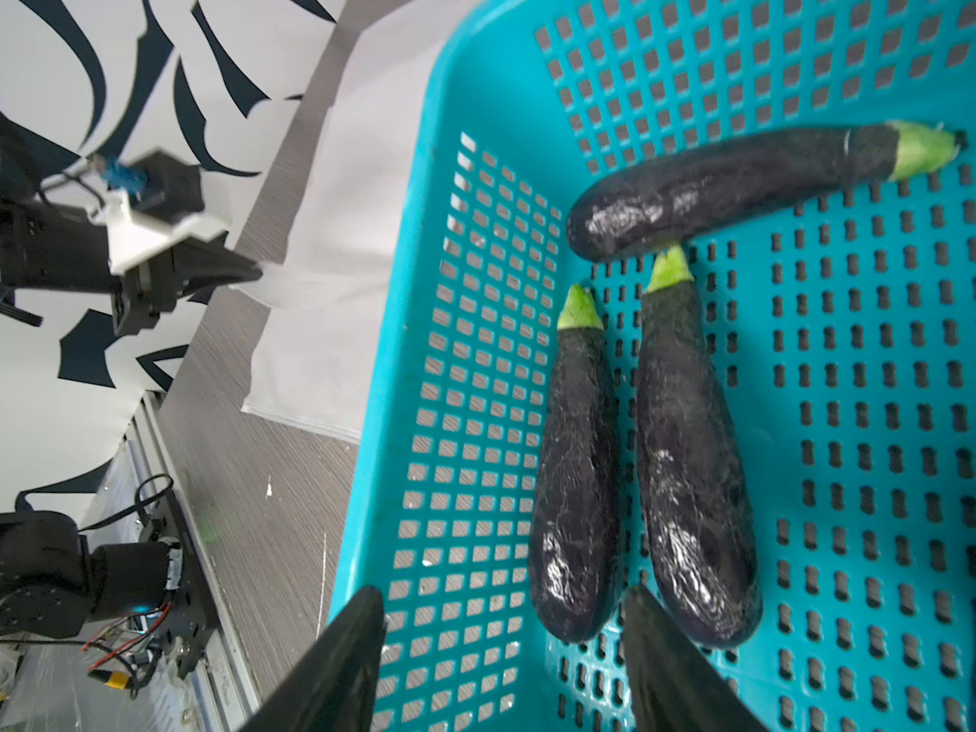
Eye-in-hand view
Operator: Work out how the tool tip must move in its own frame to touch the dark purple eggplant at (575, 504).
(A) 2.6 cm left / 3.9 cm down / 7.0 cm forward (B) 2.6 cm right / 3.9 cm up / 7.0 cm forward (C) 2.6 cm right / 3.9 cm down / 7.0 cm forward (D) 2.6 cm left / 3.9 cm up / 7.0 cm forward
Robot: C
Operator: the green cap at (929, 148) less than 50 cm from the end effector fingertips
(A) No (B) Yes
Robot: B
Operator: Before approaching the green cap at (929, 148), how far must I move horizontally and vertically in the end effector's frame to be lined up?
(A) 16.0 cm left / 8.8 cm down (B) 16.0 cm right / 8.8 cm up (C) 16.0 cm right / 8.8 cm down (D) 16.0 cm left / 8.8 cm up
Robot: B
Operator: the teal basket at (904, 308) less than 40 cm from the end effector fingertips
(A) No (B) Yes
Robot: B
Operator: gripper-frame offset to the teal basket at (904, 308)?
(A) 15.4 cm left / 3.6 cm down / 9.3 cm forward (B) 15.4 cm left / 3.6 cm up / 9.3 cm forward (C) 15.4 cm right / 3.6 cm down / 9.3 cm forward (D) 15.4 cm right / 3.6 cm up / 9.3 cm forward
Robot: D
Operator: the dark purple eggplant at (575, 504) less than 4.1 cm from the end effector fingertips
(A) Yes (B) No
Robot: B
